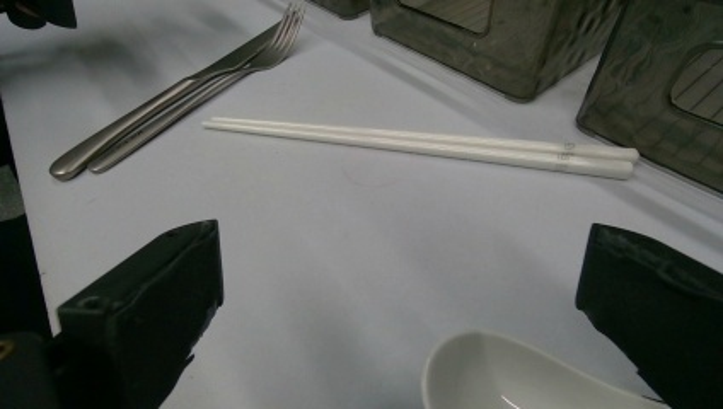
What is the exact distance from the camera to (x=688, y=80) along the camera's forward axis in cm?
15.6

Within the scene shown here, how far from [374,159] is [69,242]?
6.57 inches

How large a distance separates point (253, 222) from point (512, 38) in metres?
0.174

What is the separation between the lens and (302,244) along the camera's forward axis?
176 mm

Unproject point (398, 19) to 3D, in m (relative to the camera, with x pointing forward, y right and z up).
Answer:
(0.270, 0.027, 0.135)

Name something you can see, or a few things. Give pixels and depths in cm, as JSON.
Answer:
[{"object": "spoon", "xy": [520, 375], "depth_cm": 12.1}]

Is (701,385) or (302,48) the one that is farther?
(302,48)

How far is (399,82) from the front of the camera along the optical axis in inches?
9.99

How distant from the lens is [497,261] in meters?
0.159

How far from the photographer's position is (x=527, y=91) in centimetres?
22.0

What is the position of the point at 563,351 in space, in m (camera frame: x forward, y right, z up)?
(0.133, 0.073, -0.053)

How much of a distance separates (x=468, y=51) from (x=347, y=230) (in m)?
0.145

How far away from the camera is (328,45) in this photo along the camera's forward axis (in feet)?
0.979

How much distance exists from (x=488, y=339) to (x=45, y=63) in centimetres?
42.0

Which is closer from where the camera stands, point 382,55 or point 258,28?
point 382,55

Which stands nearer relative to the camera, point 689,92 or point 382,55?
point 689,92

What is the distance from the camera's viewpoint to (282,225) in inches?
7.26

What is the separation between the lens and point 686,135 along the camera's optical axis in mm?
167
